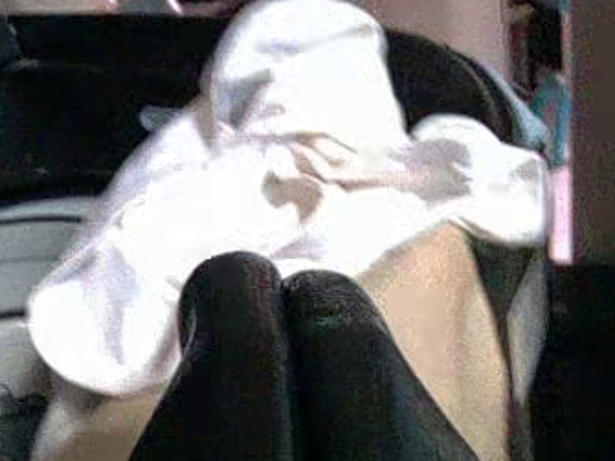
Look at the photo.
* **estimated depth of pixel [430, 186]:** 0.28 m
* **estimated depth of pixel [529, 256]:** 0.31 m
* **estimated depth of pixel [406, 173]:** 0.28 m
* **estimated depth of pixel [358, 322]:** 0.08 m
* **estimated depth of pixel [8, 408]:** 0.63 m
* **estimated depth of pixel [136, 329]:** 0.27 m
